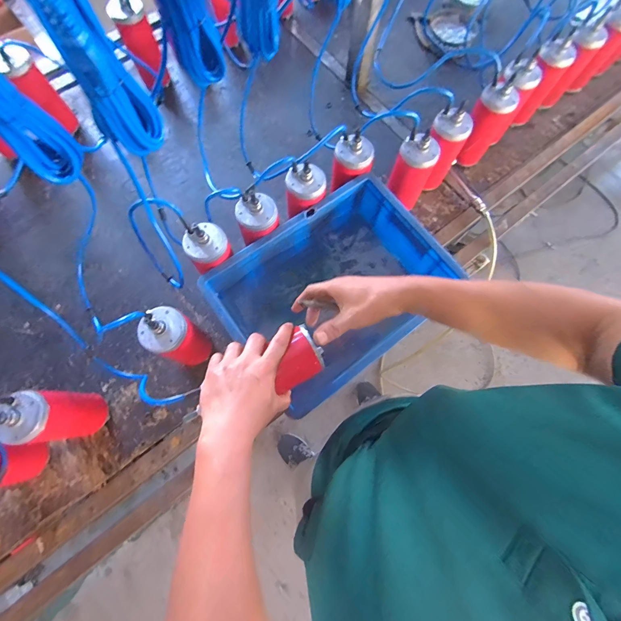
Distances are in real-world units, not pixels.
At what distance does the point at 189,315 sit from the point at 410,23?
3.472 feet

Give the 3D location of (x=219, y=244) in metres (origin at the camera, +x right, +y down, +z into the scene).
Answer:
(-0.156, -0.113, 0.556)

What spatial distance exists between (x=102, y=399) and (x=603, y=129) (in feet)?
7.357

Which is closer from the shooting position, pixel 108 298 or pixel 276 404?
pixel 276 404

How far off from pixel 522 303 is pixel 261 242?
0.426m

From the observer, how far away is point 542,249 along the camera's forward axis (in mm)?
1615

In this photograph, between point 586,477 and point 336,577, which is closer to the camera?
point 586,477

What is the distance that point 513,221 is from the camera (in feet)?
2.530

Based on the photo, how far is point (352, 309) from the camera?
43.7 centimetres

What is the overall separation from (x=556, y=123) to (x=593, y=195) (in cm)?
109.8

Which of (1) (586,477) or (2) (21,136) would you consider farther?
(2) (21,136)

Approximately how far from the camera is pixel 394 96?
0.828 meters

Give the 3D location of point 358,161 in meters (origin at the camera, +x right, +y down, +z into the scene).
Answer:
(0.091, -0.283, 0.611)

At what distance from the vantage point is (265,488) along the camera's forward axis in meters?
1.329

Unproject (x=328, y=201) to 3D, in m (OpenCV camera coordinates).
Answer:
(0.034, -0.211, 0.623)

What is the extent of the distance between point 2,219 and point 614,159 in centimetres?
255.3

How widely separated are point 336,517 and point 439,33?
3.951ft

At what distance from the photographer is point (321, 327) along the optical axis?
42.7 cm

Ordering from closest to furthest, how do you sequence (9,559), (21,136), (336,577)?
(336,577), (21,136), (9,559)

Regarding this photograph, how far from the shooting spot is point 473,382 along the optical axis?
140.0 centimetres

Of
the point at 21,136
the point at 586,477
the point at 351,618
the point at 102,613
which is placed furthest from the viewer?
the point at 102,613

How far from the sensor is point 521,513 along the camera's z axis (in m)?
0.197

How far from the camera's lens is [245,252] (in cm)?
59.8
